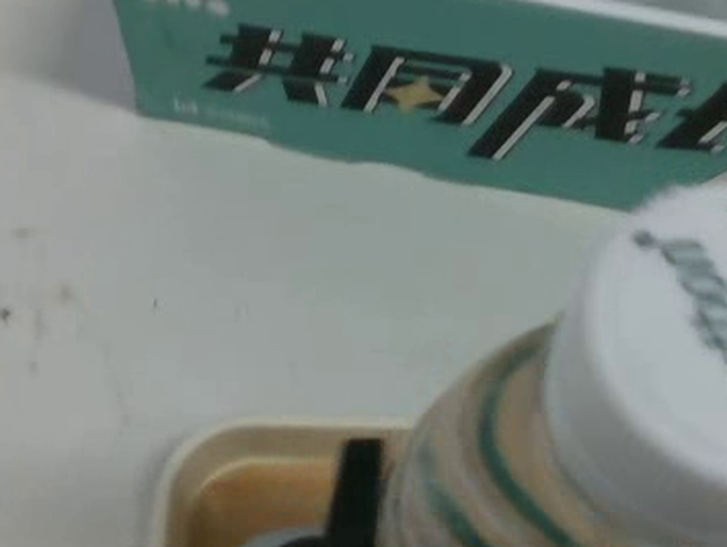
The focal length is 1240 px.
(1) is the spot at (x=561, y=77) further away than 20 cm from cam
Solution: Yes
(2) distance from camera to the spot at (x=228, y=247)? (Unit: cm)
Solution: 32.9
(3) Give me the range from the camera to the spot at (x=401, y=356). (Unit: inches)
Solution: 12.4
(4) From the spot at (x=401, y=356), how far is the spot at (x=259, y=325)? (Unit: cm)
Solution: 3.7
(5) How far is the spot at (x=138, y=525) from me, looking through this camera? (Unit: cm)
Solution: 29.1
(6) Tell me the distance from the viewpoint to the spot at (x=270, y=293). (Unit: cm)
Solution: 32.3
